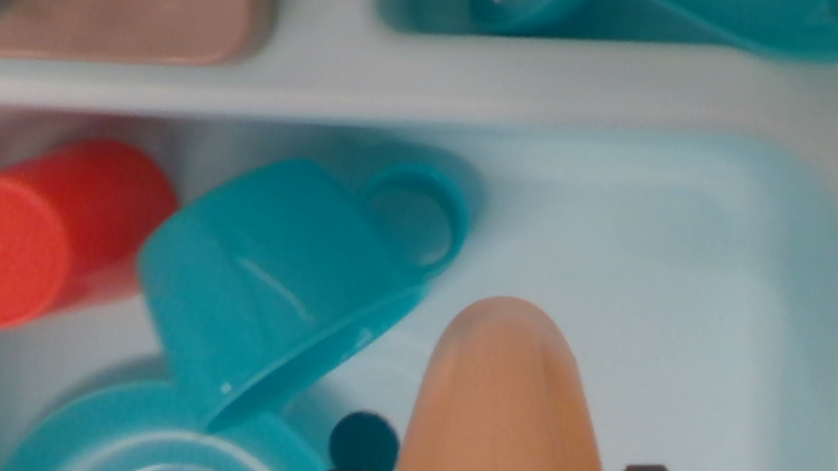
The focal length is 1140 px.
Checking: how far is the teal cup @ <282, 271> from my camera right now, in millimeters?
It's about 238 mm away.
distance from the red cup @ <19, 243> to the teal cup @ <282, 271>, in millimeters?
Best guess: 52 mm.
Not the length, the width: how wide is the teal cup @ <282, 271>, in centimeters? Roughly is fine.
Looks like 7 cm.
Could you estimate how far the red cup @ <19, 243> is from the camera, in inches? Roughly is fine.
About 9 in from the camera.
